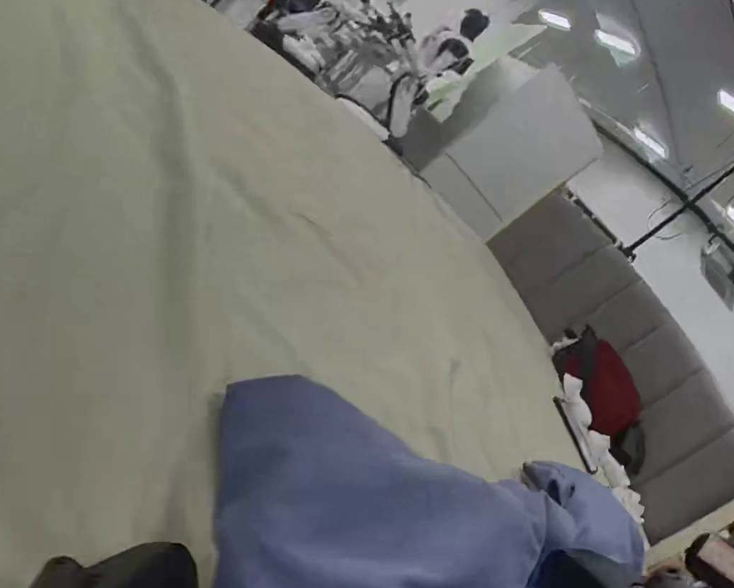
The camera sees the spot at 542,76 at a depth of 2.8 m.
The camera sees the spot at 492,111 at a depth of 3.0 m.
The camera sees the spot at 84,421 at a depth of 0.1 m.
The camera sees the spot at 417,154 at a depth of 3.5 m.
